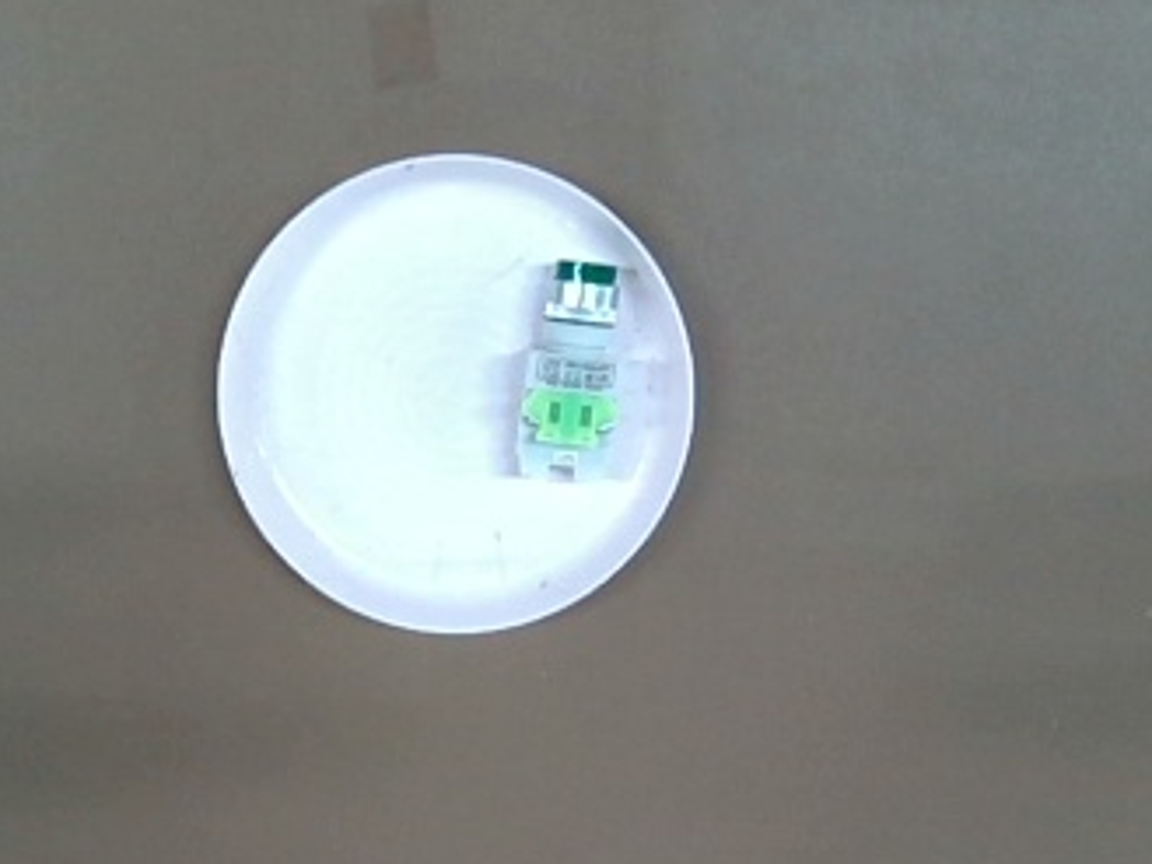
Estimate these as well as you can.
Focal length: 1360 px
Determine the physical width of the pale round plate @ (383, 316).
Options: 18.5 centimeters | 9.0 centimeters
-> 18.5 centimeters
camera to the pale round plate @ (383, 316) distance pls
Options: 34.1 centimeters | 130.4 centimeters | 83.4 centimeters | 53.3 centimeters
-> 53.3 centimeters
